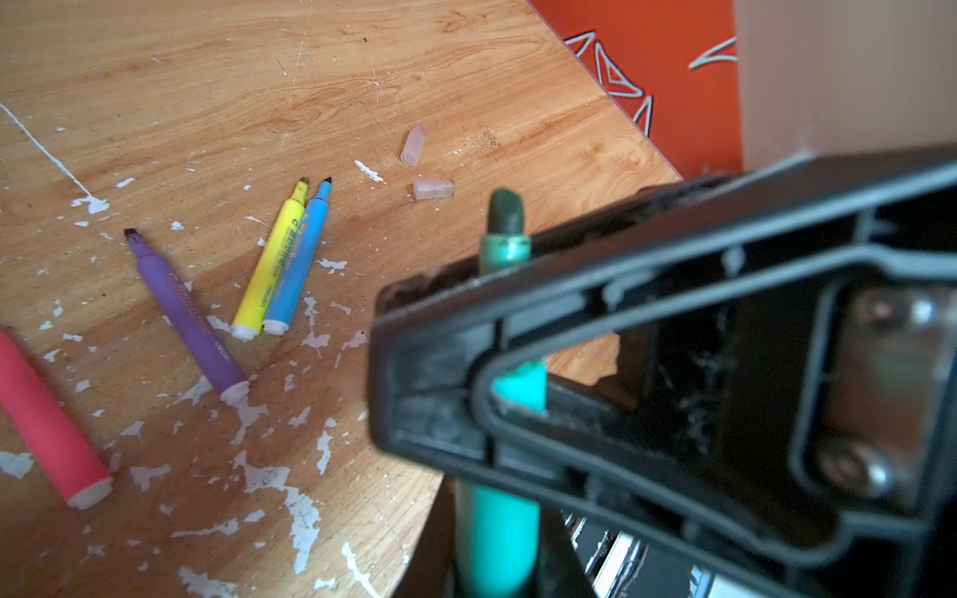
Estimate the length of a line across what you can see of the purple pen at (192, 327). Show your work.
Physical span ~ 12.3 cm
Edges: (127, 229), (240, 399)
Span in pixels = sqrt((240 - 127)**2 + (399 - 229)**2) = 204 px
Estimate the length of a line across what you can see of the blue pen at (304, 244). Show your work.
Physical span ~ 12.1 cm
Edges: (272, 334), (329, 177)
Span in pixels = sqrt((329 - 272)**2 + (334 - 177)**2) = 167 px
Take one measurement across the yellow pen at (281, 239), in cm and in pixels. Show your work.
Physical span ~ 12.2 cm
Edges: (240, 340), (307, 178)
Span in pixels = sqrt((307 - 240)**2 + (340 - 178)**2) = 175 px
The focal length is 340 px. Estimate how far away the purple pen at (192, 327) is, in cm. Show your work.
Depth = focal length * physical span / span in pixels = 340 * 12.3 / 204 = 20.5 cm
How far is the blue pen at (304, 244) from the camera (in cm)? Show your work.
Depth = focal length * physical span / span in pixels = 340 * 12.1 / 167 = 24.6 cm
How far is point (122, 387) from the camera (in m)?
0.188
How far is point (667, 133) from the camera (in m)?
0.538
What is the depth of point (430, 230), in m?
0.297
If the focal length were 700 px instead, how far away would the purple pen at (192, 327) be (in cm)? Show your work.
Depth = focal length * physical span / span in pixels = 700 * 12.3 / 204 = 42.2 cm
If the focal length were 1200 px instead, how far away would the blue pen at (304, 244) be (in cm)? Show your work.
Depth = focal length * physical span / span in pixels = 1200 * 12.1 / 167 = 86.9 cm
